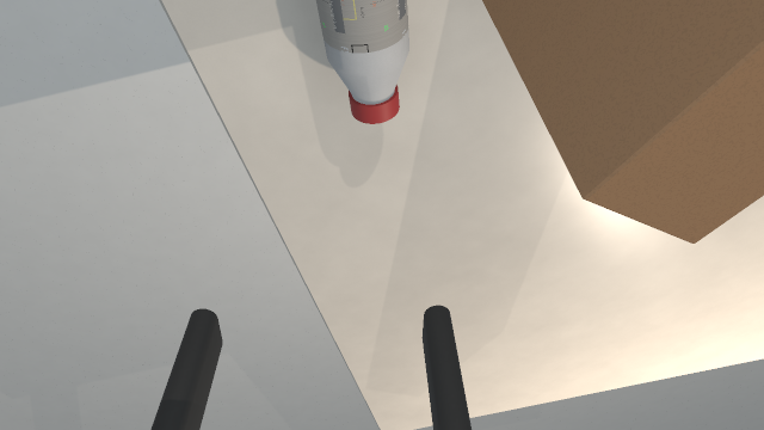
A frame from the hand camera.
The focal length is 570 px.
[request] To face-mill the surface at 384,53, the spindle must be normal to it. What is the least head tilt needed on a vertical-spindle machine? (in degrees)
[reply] 19°
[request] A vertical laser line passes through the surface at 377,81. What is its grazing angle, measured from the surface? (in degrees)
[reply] 68°
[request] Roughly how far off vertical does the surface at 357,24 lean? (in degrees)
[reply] 79°
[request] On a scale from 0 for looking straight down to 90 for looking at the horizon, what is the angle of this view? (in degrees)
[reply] 49°
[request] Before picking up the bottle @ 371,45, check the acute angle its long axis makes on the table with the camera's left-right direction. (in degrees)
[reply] 85°
